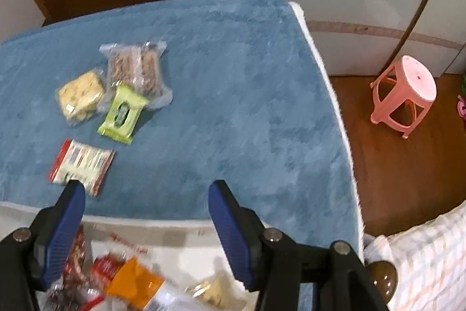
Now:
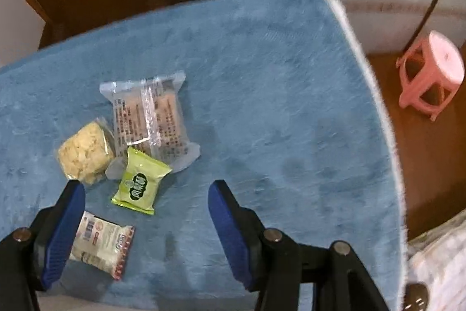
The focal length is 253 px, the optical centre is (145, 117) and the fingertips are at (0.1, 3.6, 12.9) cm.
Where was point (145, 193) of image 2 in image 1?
[127, 120]
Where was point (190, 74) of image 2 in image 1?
[170, 45]
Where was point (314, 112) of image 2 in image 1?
[267, 76]
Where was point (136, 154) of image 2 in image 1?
[123, 89]
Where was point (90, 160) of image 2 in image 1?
[85, 97]
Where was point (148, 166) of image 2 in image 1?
[131, 98]
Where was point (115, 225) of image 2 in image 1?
[99, 149]
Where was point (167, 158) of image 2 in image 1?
[146, 95]
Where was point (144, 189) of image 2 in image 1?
[127, 116]
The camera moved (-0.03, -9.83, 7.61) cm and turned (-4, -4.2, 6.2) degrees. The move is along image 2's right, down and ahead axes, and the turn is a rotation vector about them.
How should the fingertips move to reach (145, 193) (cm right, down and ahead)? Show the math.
Same point in image 1: (127, 120)
Lens distortion: small
Without the rotation = (127, 120) rotated by (4, 4.2, -6.2) degrees = (145, 103)
Disparity in y = 103 - 193 = -90 px
Pixels from centre = 103 - 117 = -14 px
Depth = (focal length * move down - pixels from centre * move ahead) / disparity = (253 * (-9.83) - (-14) * 7.61) / (-90) = (-2486.99 - (-106.54)) / (-90) = -2380.45 / (-90) = 26.4 cm
Right of the camera ~ 0.0 cm
Down from the camera ~ 8.1 cm
From the fingertips = (right, down, depth) - fingertips = (0.0, 8.1, 26.4) - (0.1, 3.6, 12.9) = (-0.1, 4.5, 13.5) cm
Between the fingers? no
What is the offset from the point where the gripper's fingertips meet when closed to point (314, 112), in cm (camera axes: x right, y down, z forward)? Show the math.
Same point in image 1: (267, 76)
Lens distortion: too large to triangulate
Estimated depth ~ 24.7 cm
Right of the camera ~ 19.7 cm
Down from the camera ~ -0.6 cm
From the fingertips = (right, down, depth) - fingertips = (19.7, -0.6, 24.7) - (0.1, 3.6, 12.9) = (19.6, -4.2, 11.8) cm
Between the fingers? no
